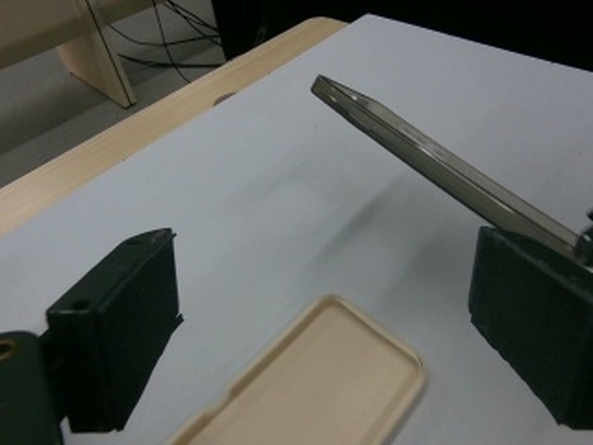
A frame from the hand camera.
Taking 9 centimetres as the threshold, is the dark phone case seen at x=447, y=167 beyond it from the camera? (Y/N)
Y

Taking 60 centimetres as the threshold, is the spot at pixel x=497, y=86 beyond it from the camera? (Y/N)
N

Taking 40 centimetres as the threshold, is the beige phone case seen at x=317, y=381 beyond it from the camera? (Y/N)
N

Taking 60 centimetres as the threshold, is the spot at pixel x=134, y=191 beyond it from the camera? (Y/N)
N

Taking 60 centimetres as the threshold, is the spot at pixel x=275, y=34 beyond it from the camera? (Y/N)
Y

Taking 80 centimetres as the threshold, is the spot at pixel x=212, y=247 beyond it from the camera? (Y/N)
N

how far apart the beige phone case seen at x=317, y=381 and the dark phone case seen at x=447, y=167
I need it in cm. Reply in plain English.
About 14.2 centimetres, straight-line.

